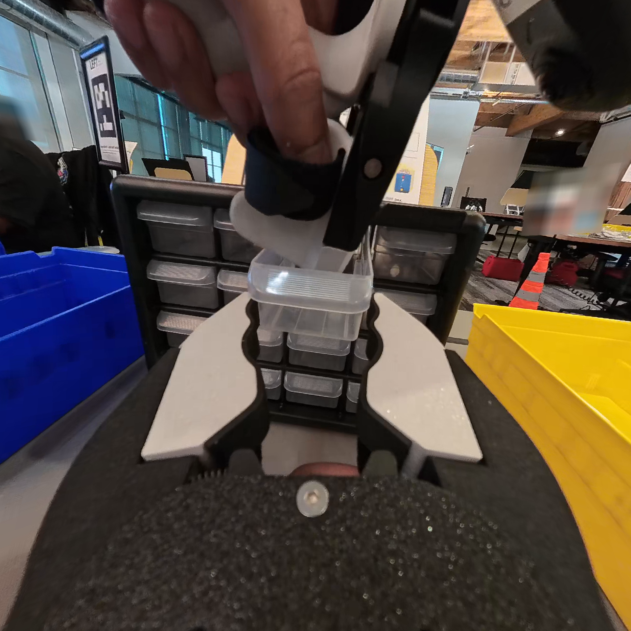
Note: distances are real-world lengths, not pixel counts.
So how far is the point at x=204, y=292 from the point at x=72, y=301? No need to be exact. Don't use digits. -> Fourteen inches
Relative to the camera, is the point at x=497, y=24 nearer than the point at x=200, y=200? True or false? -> False
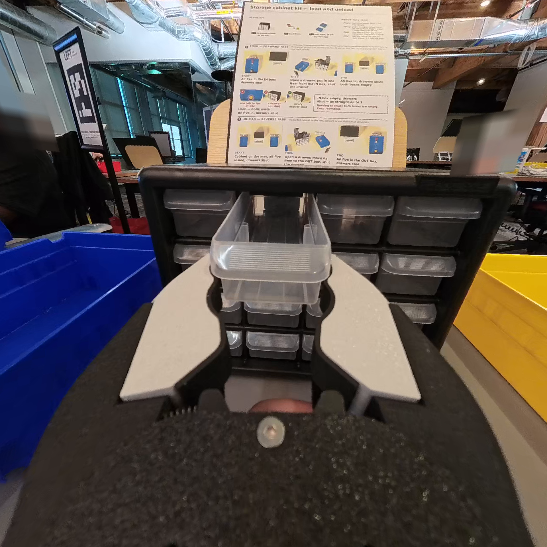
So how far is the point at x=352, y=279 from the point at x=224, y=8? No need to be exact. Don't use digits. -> Two hundred twenty-nine inches
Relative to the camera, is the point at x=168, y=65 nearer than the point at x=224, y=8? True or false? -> False
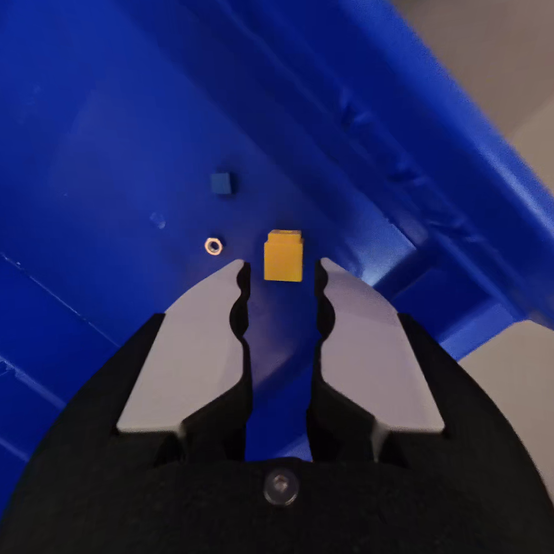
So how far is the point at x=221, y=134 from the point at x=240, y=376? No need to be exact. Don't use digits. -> Five inches
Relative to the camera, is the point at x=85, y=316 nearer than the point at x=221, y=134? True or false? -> False
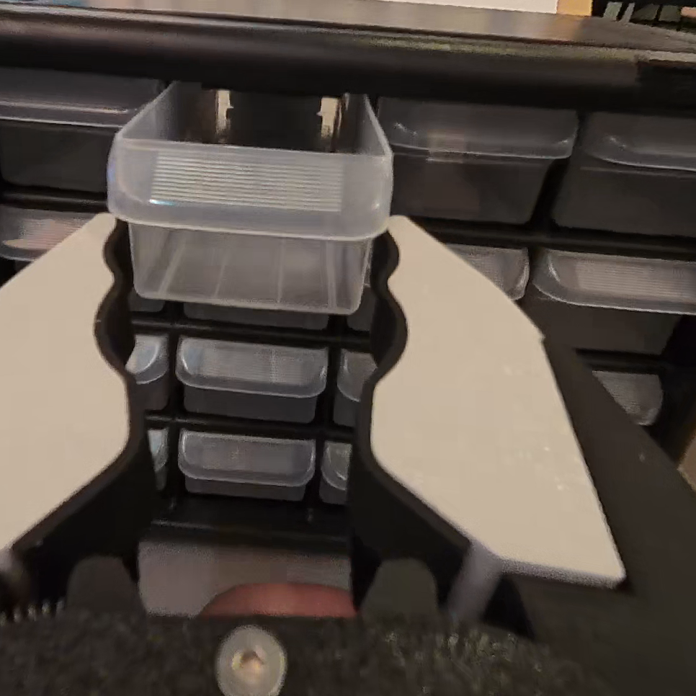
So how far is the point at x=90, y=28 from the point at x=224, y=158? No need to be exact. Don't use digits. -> Three inches
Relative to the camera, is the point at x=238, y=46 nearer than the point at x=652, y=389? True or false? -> True
